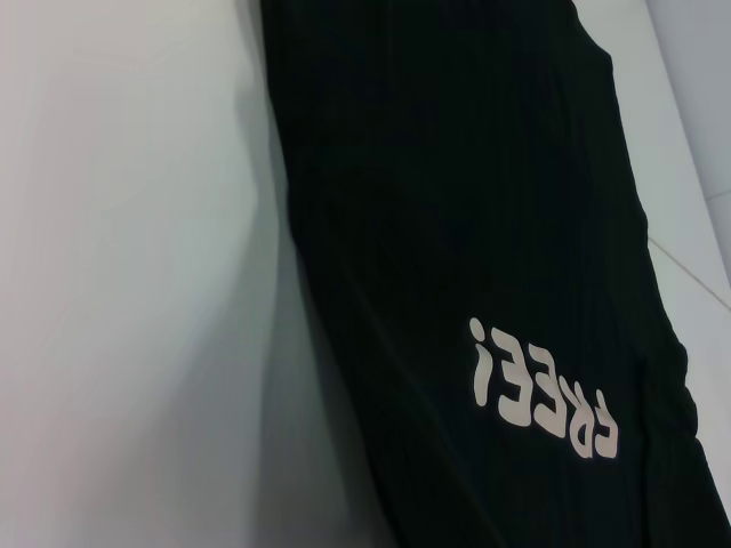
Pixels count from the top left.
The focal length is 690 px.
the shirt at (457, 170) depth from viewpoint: 412 mm
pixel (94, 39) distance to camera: 236 mm
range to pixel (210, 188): 256 mm
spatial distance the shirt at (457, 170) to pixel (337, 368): 180 mm
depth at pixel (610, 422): 464 mm
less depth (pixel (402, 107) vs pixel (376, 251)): pixel (376, 251)
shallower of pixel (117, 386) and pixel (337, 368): pixel (117, 386)
